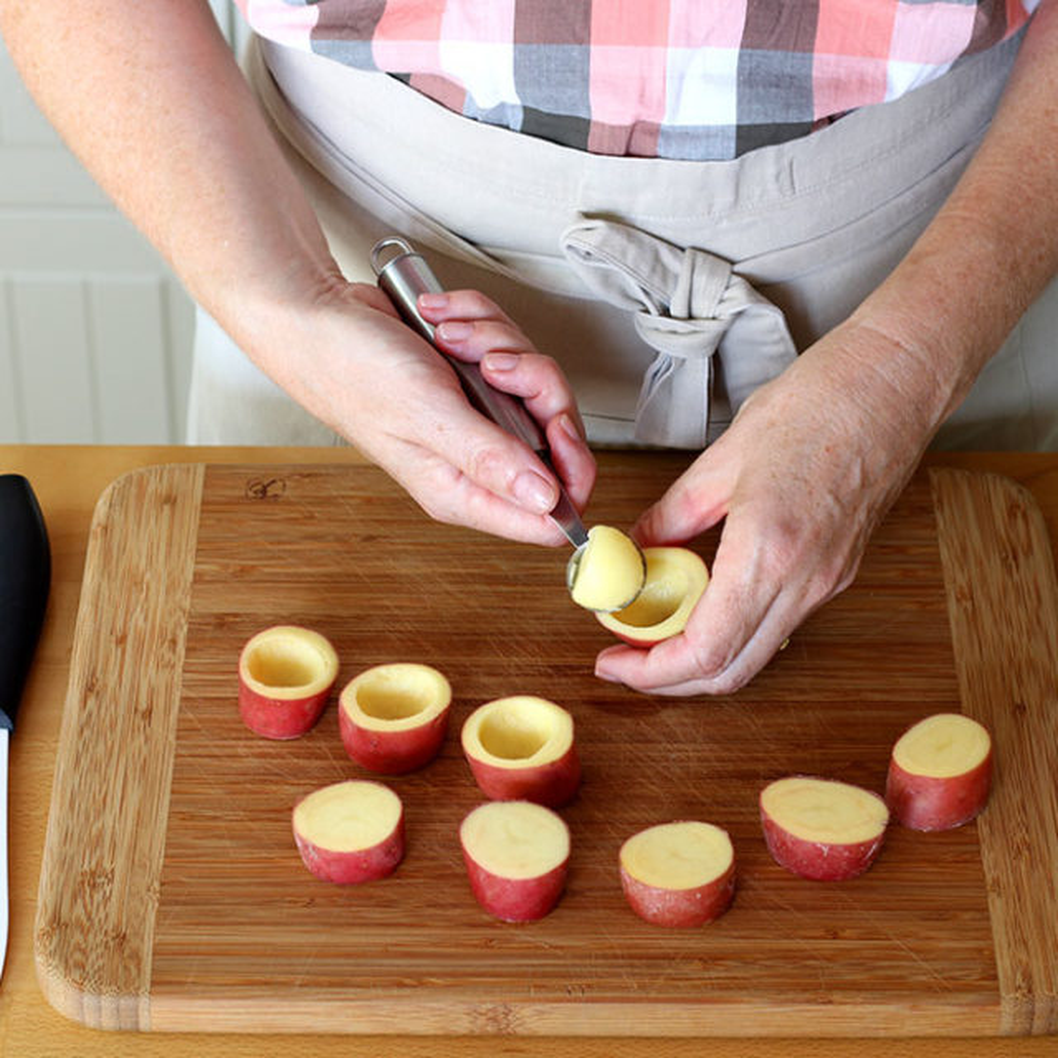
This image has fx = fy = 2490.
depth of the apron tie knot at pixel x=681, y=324 About 99.3 cm.
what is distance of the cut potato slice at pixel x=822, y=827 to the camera About 88.5 cm.
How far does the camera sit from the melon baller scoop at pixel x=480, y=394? About 94.7 cm.
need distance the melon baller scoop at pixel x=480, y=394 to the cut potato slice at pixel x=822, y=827 About 20.9 cm.
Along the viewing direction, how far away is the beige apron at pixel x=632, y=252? About 97.5 cm.
